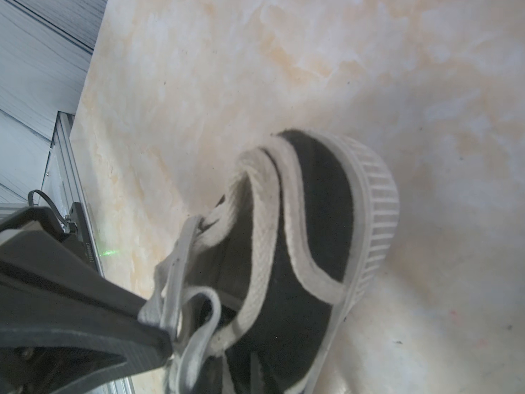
Input: Estimate the camera's range to the shoe. Give it in centimeters. Round it. Don't use digits.
Output: eight centimetres
Input: In the robot's wrist image, does the tool tip move up or down to aim at the shoe?
Output: up
Input: How far apart sideways are the gripper tips and the shoe, and in what direction, in centimeters? Round it. Don't use digits.
Output: right: one centimetre
